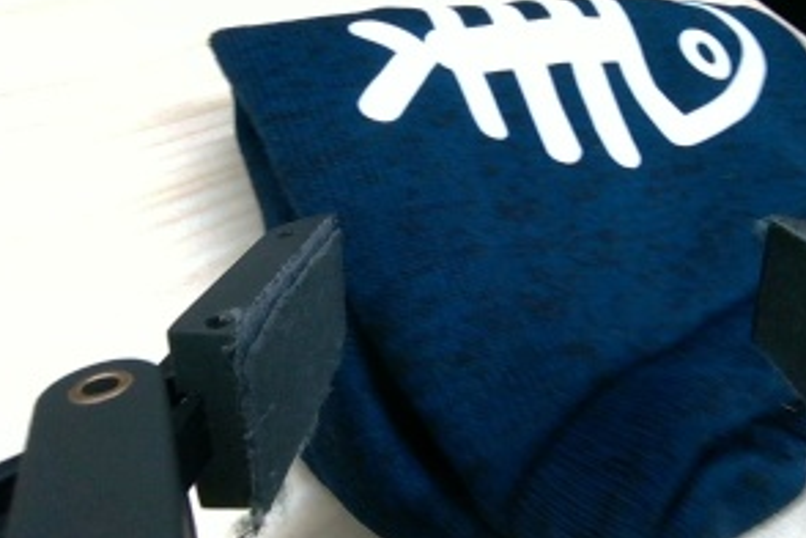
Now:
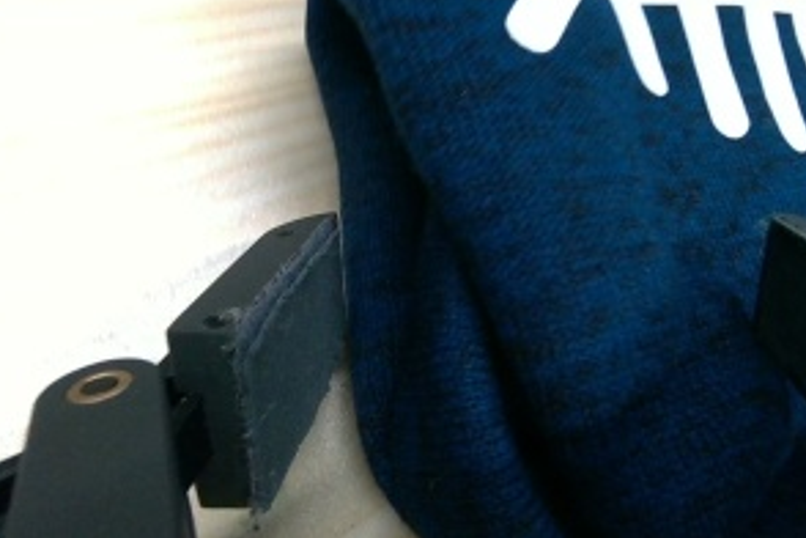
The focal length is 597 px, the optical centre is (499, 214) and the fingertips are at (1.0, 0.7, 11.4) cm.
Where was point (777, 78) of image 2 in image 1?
[606, 113]
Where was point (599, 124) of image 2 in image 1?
[433, 167]
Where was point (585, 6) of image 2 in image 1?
[430, 82]
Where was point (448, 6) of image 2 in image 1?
[313, 99]
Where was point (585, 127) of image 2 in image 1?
[420, 170]
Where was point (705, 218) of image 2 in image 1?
[543, 223]
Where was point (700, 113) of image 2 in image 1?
[536, 148]
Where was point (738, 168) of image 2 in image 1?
[572, 185]
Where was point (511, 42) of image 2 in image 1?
[362, 118]
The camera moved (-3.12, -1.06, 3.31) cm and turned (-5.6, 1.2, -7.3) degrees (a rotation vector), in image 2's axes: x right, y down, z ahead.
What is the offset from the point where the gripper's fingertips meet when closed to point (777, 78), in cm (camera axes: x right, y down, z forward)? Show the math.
Same point in image 1: (606, 113)
Lens distortion: small
Corrected for the turn = (606, 113) rotated by (5.6, -1.2, 7.3) degrees = (611, 66)
Parallax in x = 611 − 777 = -166 px
Pixels from centre = 611 − 499 = 112 px
Depth = (focal length × move right − pixels from centre × move ahead) ÷ parallax = (597 × (-3.12) − 112 × 3.31) ÷ (-166) = (-1862.64 − 370.72) ÷ (-166) = -2233.36 ÷ (-166) = 13.5 cm
Right of the camera = (x − centre x) × depth ÷ focal length = (777 − 499) × 13.5 ÷ 597 = 6.3 cm
Down from the camera = (y − centre y) × depth ÷ focal length = (78 − 214) × 13.5 ÷ 597 = -3.1 cm
Offset = (right, down, depth) − fingertips = (6.3, -3.1, 13.5) − (1.0, 0.7, 11.4) = (5.3, -3.8, 2.1) cm
Would the fingertips close on that exact spot? no
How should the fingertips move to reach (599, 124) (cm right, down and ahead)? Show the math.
Same point in image 1: (433, 167)
Lens distortion: small
Corrected for the turn = (433, 167) rotated by (5.6, -1.2, 7.3) degrees = (430, 99)
Parallax in x = 430 − 599 = -169 px
Pixels from centre = 430 − 499 = -69 px
Depth = (focal length × move right − pixels from centre × move ahead) ÷ parallax = (597 × (-3.12) − (-69) × 3.31) ÷ (-169) = (-1862.64 − (-228.39)) ÷ (-169) = -1634.25 ÷ (-169) = 9.7 cm
Right of the camera = (x − centre x) × depth ÷ focal length = (599 − 499) × 9.7 ÷ 597 = 1.6 cm
Down from the camera = (y − centre y) × depth ÷ focal length = (124 − 214) × 9.7 ÷ 597 = -1.5 cm
Offset = (right, down, depth) − fingertips = (1.6, -1.5, 9.7) − (1.0, 0.7, 11.4) = (0.6, -2.2, -1.7) cm
Would the fingertips close on that exact spot? no
